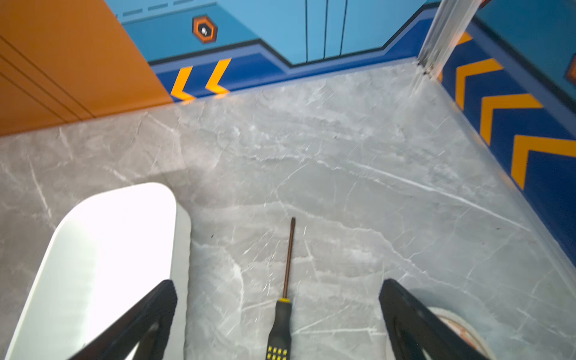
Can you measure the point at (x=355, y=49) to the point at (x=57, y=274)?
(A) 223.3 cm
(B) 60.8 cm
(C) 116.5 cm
(B)
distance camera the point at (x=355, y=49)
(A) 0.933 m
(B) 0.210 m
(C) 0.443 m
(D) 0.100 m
(C)
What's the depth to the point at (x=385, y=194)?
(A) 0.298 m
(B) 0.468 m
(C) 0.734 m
(A)
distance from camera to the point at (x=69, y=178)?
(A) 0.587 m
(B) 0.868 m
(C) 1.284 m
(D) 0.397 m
(D)
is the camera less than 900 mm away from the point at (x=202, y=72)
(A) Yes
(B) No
(A)
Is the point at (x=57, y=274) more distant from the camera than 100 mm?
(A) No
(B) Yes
(B)
